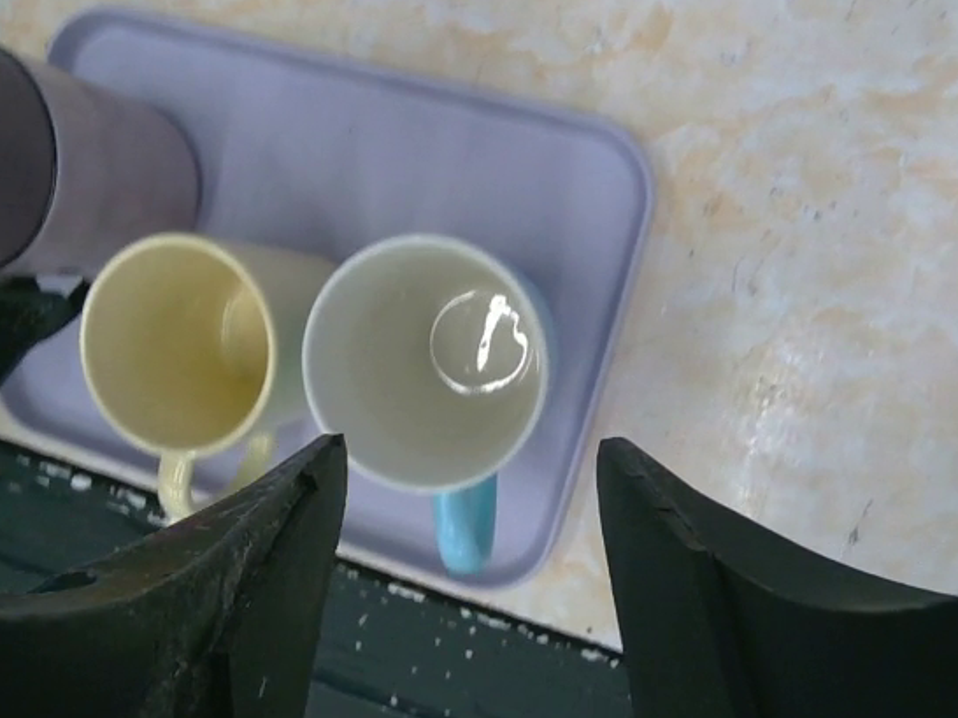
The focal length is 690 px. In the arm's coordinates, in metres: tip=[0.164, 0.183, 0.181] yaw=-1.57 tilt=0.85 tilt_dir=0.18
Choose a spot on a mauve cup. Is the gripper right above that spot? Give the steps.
Mauve cup: at (55, 172)
Where the gripper would land: (521, 408)
Offset right in the picture ~ -0.177 m
Offset up in the picture ~ 0.082 m
Picture right, in the arm's axes = (cos(yaw), sin(yaw)) = (cos(-1.57), sin(-1.57)) = (0.001, -1.000)
Picture up, in the arm's axes = (-sin(yaw), cos(yaw)) = (1.000, 0.001)
Move = offset right * picture right + offset up * picture up = -0.177 * (0.001, -1.000) + 0.082 * (1.000, 0.001) = (0.082, 0.177) m
New position = tip + move = (0.164, 0.183) + (0.082, 0.177) = (0.246, 0.360) m
Distance to move = sqrt(0.082**2 + 0.177**2) = 0.195 m
Lined up (within 0.02 m)? 0.195 >= 0.02, so no
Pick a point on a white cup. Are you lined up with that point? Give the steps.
White cup: at (425, 344)
Where the gripper would land: (521, 408)
Offset right in the picture ~ -0.058 m
Offset up in the picture ~ 0.017 m
Picture right, in the arm's axes = (cos(yaw), sin(yaw)) = (cos(-1.57), sin(-1.57)) = (0.001, -1.000)
Picture up, in the arm's axes = (-sin(yaw), cos(yaw)) = (1.000, 0.001)
Move = offset right * picture right + offset up * picture up = -0.058 * (0.001, -1.000) + 0.017 * (1.000, 0.001) = (0.017, 0.058) m
New position = tip + move = (0.164, 0.183) + (0.017, 0.058) = (0.181, 0.241) m
Distance to move = sqrt(0.017**2 + 0.058**2) = 0.060 m
Lined up (within 0.02 m)? 0.060 >= 0.02, so no
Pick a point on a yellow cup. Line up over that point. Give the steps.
Yellow cup: at (195, 318)
Where the gripper would land: (521, 408)
Offset right in the picture ~ -0.157 m
Offset up in the picture ~ 0.028 m
Picture right, in the arm's axes = (cos(yaw), sin(yaw)) = (cos(-1.57), sin(-1.57)) = (0.001, -1.000)
Picture up, in the arm's axes = (-sin(yaw), cos(yaw)) = (1.000, 0.001)
Move = offset right * picture right + offset up * picture up = -0.157 * (0.001, -1.000) + 0.028 * (1.000, 0.001) = (0.028, 0.157) m
New position = tip + move = (0.164, 0.183) + (0.028, 0.157) = (0.192, 0.340) m
Distance to move = sqrt(0.028**2 + 0.157**2) = 0.159 m
Already lined up (within 0.02 m)? 0.159 >= 0.02, so no
